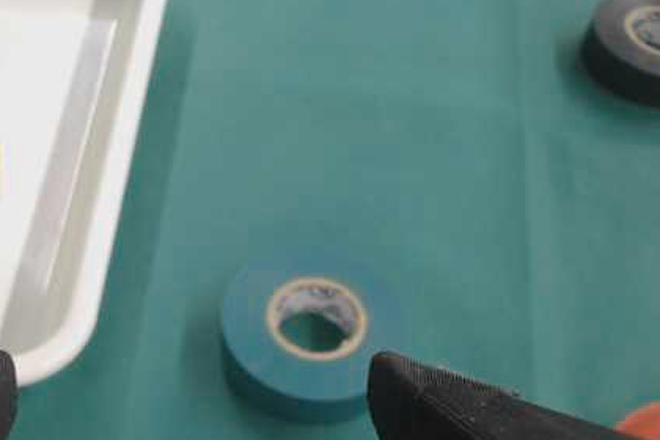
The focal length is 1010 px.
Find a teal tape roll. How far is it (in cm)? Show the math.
Location: (297, 384)
Endpoints: (222, 335), (399, 335)
Size in pixels = 399 − 222 = 177 px
Physical size ≈ 6.6 cm
Depth = focal length × physical size / size in pixels = 1010 × 6.6 / 177 = 37.7 cm
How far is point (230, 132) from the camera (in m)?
0.46
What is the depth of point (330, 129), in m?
0.46
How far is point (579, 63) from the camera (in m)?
0.50
